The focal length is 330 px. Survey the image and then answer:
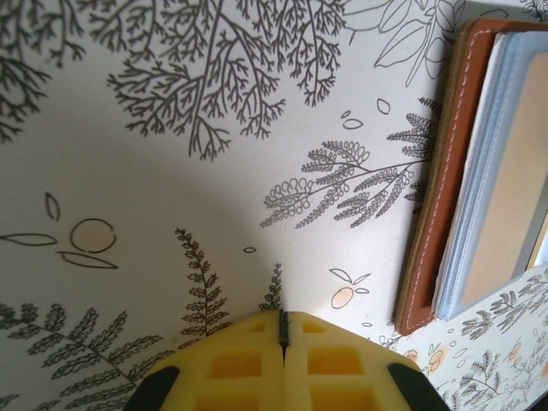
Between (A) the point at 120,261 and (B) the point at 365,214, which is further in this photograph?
(B) the point at 365,214

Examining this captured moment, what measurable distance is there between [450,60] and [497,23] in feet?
0.04

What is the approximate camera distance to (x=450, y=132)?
90mm

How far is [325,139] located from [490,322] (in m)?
0.16

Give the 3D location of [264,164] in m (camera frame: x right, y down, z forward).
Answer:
(-0.003, -0.009, 0.074)

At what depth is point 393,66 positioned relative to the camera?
81mm

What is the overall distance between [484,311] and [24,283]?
18.8 centimetres

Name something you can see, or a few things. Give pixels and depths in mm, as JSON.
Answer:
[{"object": "card holder", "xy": [432, 197], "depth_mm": 100}]

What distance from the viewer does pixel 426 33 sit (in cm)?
8.3

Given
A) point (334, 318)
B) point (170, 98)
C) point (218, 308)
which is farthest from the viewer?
point (334, 318)

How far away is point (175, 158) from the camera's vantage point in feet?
0.21

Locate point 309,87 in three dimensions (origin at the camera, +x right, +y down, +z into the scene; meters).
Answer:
(0.007, -0.026, 0.072)

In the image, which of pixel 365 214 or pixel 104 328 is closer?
pixel 104 328

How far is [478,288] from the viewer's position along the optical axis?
0.12 meters

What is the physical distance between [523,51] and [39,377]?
134mm

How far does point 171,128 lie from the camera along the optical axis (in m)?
0.06

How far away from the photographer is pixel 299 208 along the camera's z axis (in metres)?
0.08

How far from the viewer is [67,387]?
7.0 centimetres
